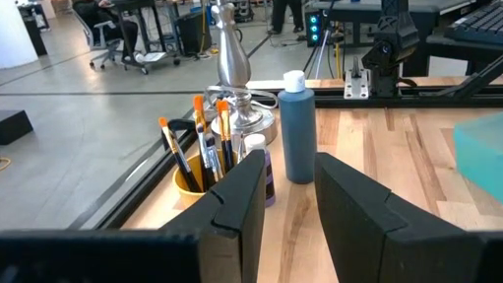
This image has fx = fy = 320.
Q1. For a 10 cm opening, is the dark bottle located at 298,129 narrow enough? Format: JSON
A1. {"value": true}

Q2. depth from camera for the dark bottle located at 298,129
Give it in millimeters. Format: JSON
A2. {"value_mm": 432}

